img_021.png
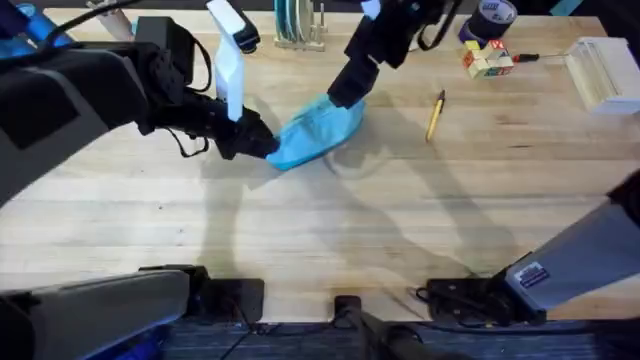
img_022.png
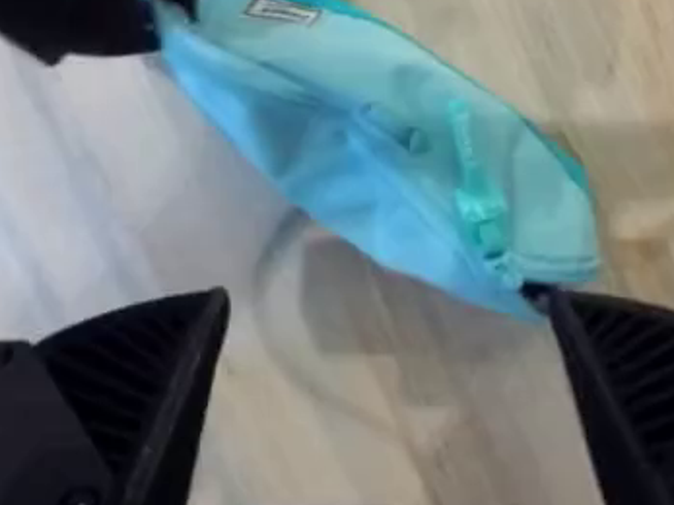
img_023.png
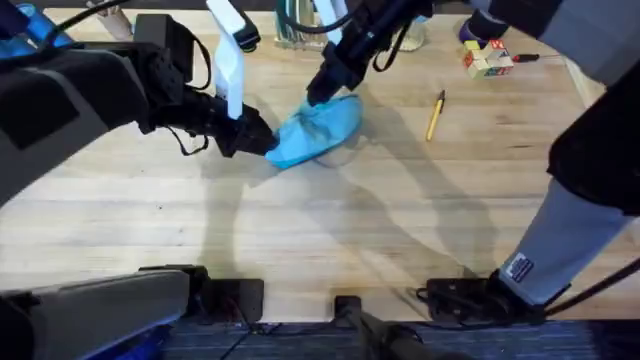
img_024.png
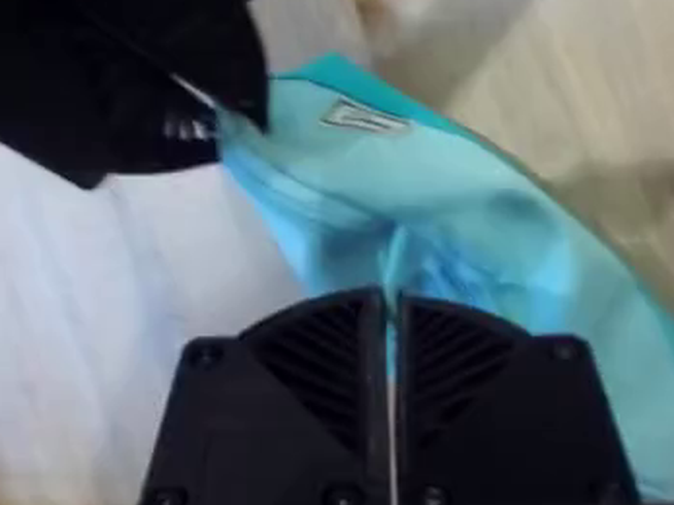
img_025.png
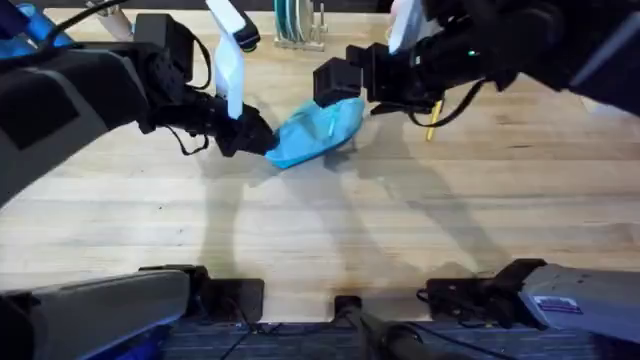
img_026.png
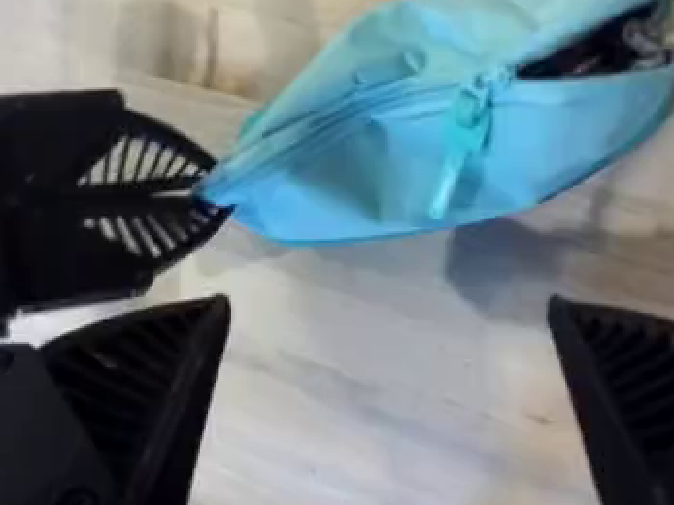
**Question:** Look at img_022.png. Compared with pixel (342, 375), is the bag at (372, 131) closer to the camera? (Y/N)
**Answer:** Y

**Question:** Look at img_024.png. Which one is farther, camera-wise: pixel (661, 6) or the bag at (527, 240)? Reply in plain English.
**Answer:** Pixel (661, 6) is the farther one.

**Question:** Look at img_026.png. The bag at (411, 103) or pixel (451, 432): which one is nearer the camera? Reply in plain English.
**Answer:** The closer one is the bag at (411, 103).

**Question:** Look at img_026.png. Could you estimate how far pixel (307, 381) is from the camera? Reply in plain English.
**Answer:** Approximately 41.8 cm.

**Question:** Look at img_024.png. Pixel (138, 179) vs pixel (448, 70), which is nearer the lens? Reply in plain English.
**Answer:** The closer one is pixel (448, 70).

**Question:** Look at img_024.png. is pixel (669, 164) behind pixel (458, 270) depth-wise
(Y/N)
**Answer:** Y

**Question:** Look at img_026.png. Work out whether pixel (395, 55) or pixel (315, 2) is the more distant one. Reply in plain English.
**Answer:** Pixel (315, 2) is further.

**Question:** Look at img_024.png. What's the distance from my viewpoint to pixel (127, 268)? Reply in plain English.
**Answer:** Close to 37.9 cm.

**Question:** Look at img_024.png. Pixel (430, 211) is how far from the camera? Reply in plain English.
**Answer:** That's 23.3 cm.

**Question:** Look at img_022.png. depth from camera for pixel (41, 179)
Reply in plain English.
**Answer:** About 40.3 cm from the camera.

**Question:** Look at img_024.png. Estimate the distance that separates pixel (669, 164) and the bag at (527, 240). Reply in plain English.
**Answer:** roughly 8.8 cm

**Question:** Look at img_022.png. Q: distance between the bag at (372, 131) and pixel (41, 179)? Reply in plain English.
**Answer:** Roughly 21.2 cm in a straight line.

